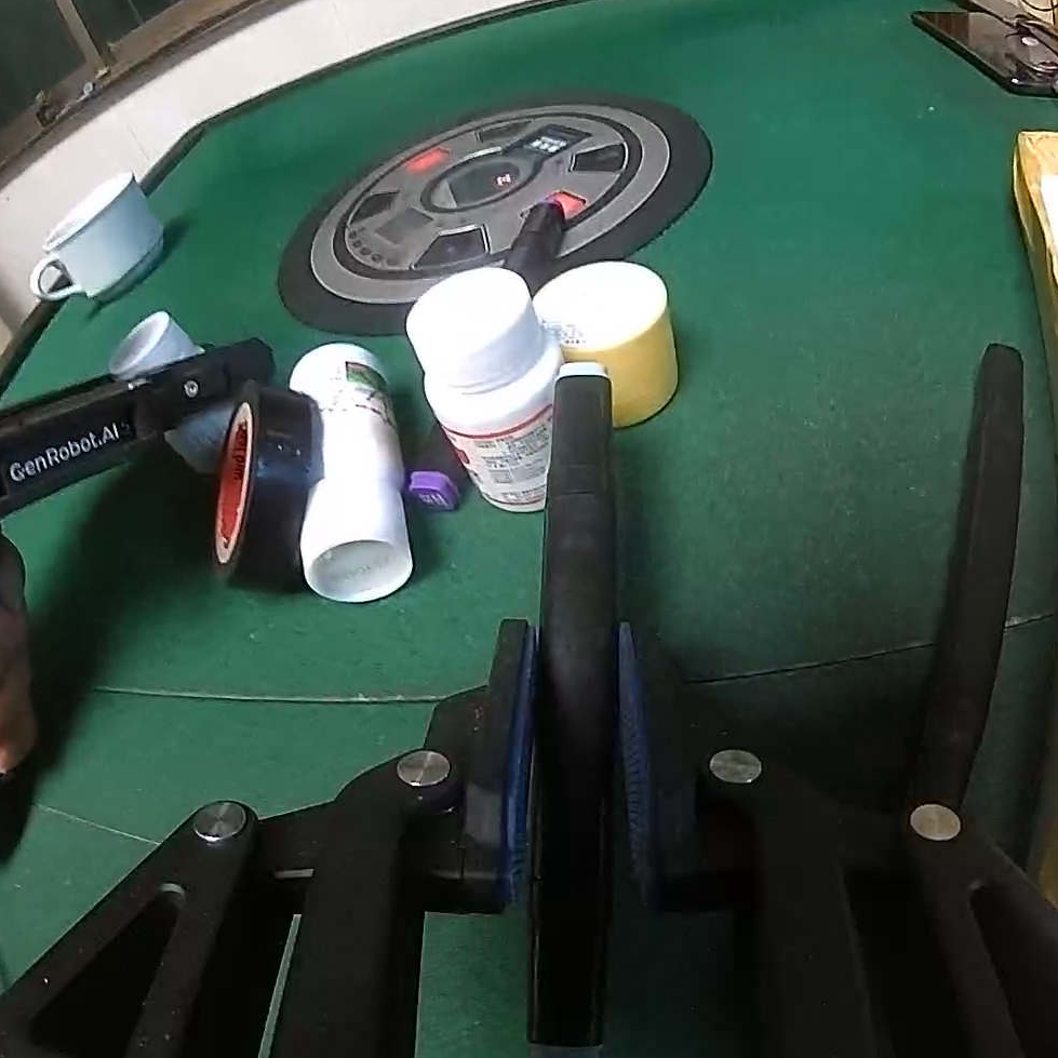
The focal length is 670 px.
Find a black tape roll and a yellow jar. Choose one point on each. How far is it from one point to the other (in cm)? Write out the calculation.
Black tape roll: pixel (265, 487), depth ≈ 15.8 cm
Yellow jar: pixel (616, 338), depth ≈ 16.9 cm
Difference in the image plane ≈ 9.8 cm
Depth difference = 16.9 - 15.8 = 1.1 cm
Straight-line distance = sqrt(difference in the image plane^2 + depth difference^2) = sqrt(9.8^2 + 1.1^2) = 9.9 cm
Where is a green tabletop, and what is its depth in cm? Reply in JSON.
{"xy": [832, 198], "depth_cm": 24.4}
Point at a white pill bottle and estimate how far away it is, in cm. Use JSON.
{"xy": [491, 390], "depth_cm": 15.1}
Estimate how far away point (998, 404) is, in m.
0.152
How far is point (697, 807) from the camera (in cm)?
7.5
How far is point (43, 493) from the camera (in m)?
0.128
